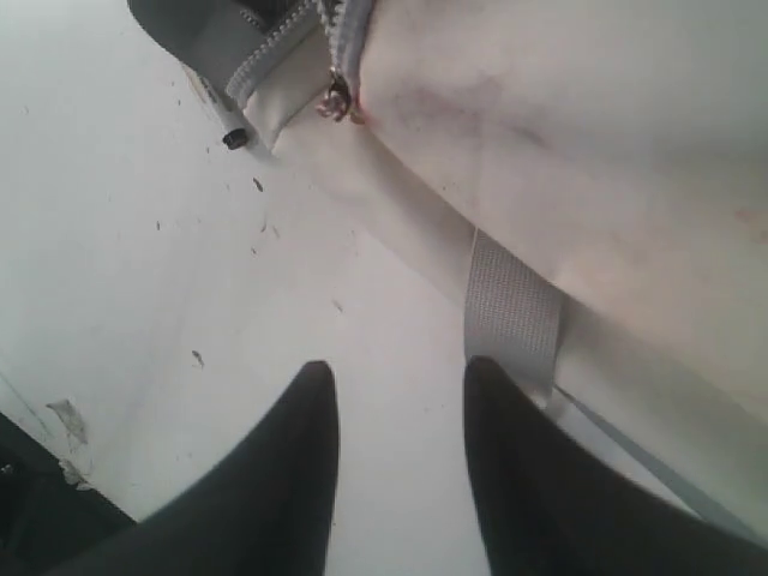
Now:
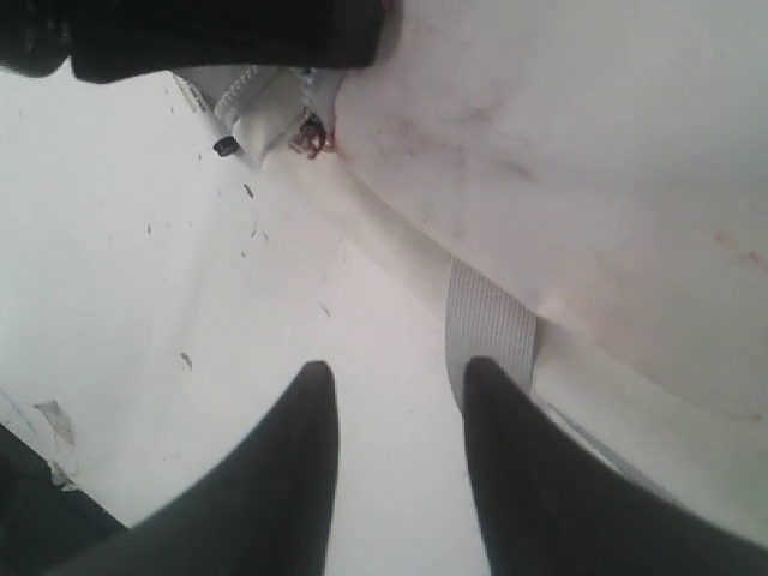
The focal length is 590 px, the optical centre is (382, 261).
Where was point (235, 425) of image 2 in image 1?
[248, 424]
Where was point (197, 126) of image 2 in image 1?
[206, 119]
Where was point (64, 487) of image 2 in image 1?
[78, 486]
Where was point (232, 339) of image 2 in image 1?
[243, 336]
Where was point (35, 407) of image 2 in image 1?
[48, 406]
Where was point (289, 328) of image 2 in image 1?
[301, 325]
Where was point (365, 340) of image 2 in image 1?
[379, 337]
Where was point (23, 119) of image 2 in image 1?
[29, 114]
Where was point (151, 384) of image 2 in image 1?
[163, 383]
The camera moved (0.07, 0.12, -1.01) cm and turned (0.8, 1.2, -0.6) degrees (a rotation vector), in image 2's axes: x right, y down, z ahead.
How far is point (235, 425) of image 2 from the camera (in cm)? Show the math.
Same point in image 1: (248, 424)
Lens distortion: small
Corrected for the turn = (248, 424) rotated by (-0.8, -1.2, 0.6) degrees = (233, 432)
Disparity in y = 432 - 425 = 7 px, too small to triangulate
Depth ~ 35.6 cm
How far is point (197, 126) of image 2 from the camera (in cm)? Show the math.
Same point in image 1: (206, 119)
Lens distortion: small
Corrected for the turn = (206, 119) rotated by (-0.8, -1.2, 0.6) degrees = (195, 125)
Disparity in x = 195 - 197 = -2 px, too small to triangulate
Depth ~ 34.0 cm
